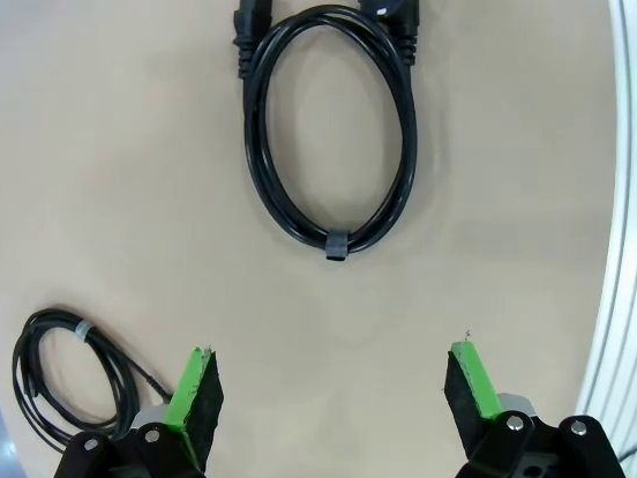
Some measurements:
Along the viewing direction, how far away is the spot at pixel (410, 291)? It's about 27.2cm away.
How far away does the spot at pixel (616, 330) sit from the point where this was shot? Looks like 39.4cm.
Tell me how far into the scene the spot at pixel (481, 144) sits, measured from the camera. It's roughly 24.8cm from the lens.
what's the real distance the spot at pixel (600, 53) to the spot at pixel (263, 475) Around 42.2cm.
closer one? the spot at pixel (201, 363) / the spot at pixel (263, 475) the spot at pixel (201, 363)
